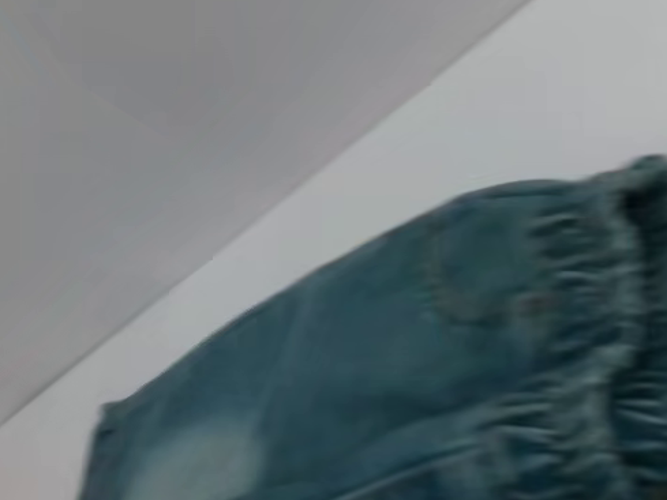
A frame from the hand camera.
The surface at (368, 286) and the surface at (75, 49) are 9 inches apart.
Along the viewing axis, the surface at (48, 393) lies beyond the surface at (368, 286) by 17 inches.
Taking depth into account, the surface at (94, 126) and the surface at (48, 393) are 16 inches apart.
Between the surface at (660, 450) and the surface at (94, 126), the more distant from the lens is the surface at (94, 126).
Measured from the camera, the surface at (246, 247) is 24 inches away.
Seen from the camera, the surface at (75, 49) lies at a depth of 19 inches.
